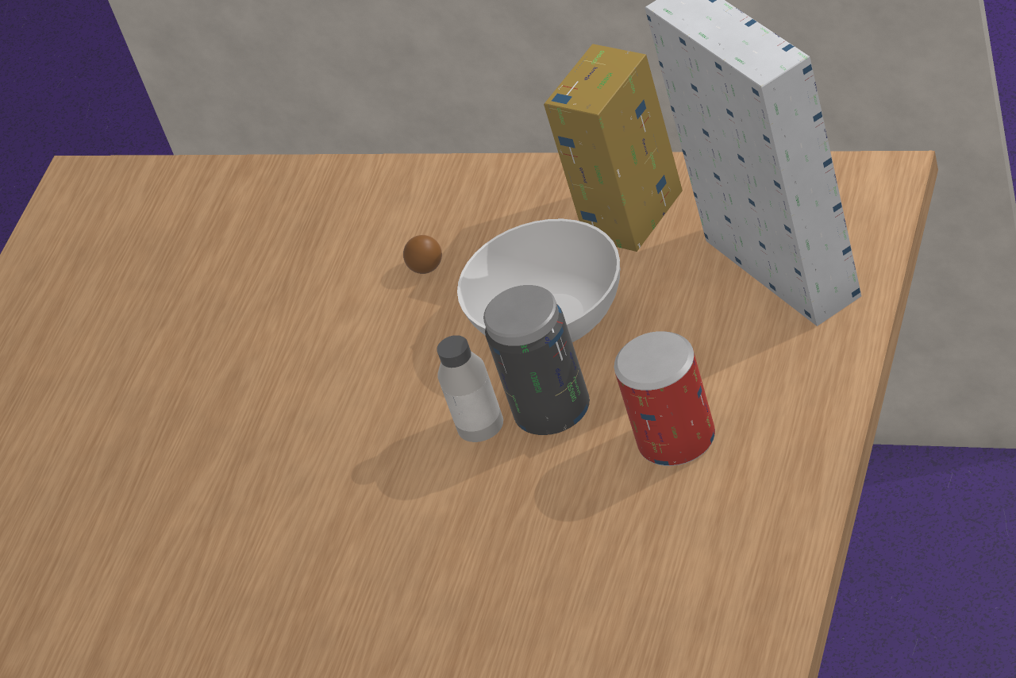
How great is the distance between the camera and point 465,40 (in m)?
3.199

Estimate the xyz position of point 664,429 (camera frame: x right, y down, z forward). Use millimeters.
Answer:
(143, 82, 2551)

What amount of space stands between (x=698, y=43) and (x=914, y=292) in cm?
84.6

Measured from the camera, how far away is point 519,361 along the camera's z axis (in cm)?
258.4

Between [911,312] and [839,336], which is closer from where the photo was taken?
[839,336]

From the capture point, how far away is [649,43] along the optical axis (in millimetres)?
3128

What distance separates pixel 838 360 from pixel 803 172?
0.193 meters

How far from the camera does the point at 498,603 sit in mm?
2520

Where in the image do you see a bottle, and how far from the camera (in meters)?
[467,391], 2.628 meters

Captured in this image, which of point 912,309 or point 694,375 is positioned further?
point 912,309

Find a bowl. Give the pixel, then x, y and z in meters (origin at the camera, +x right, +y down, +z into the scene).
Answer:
[547,263], at (0.039, -0.075, 2.803)

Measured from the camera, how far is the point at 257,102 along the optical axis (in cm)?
336.2

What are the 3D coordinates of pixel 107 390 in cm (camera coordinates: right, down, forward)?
(-40.9, 5.2, 285.9)

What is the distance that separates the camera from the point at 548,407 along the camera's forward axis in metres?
2.625

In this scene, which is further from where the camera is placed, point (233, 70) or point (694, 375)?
point (233, 70)

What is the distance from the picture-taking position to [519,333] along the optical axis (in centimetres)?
256.6

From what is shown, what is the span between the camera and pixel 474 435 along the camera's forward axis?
2.669m

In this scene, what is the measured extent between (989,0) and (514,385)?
1.712 m

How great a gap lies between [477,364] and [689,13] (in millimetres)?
382
